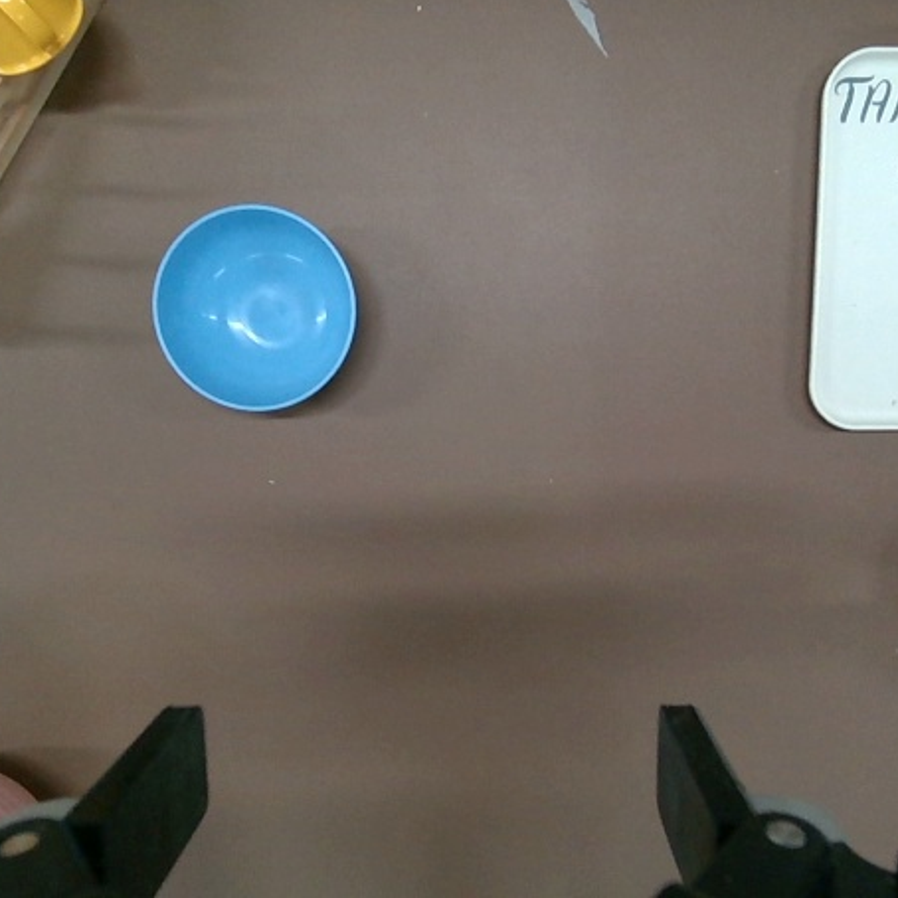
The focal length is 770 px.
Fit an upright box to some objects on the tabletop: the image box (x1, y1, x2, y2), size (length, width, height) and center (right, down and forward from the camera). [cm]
1. blue bowl: [152, 206, 356, 411]; [13.5, 13.1, 4.4]; [-13.2, -9.6, 53.9] cm

